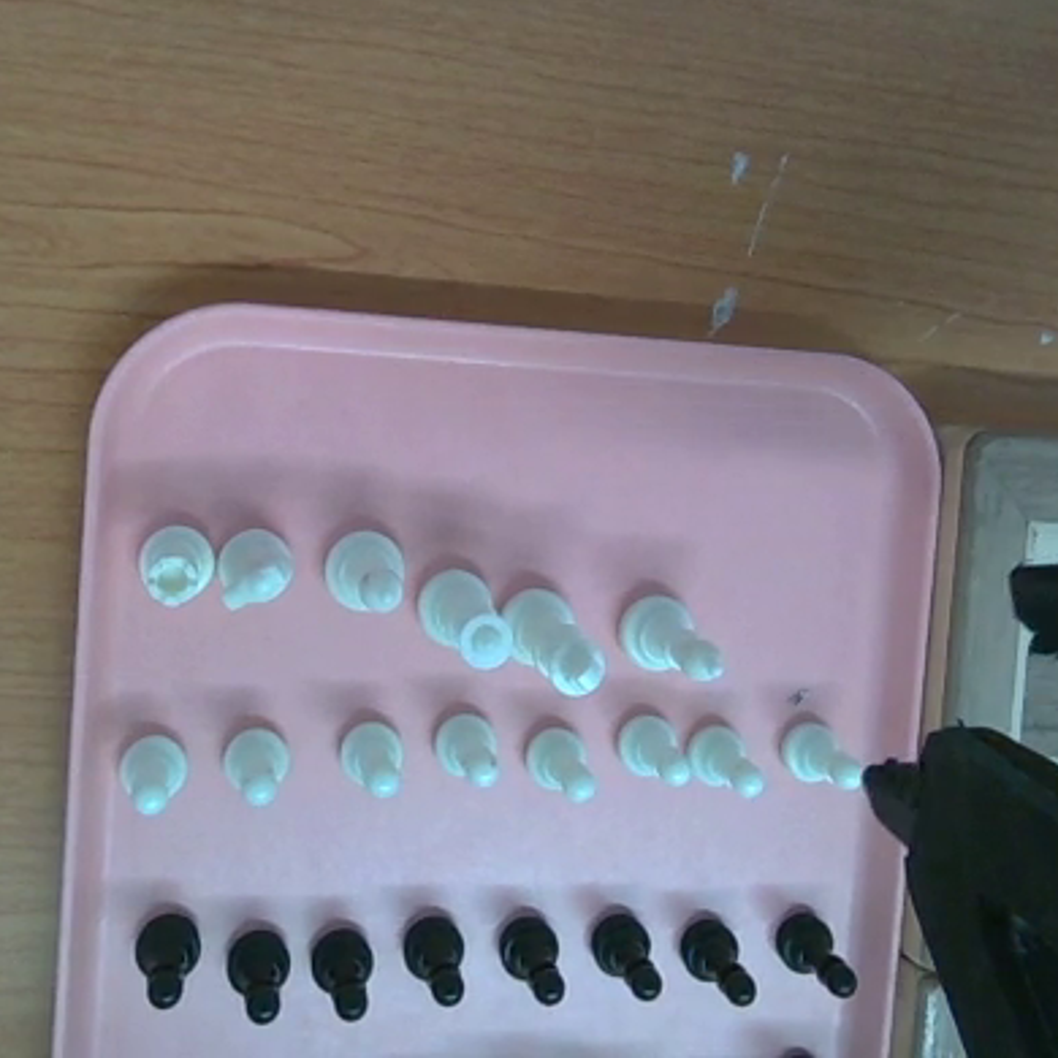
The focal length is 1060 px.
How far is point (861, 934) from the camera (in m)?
0.292
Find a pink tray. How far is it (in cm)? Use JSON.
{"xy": [747, 481], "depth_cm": 28.5}
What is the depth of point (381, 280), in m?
0.268
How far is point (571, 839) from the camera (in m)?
0.281
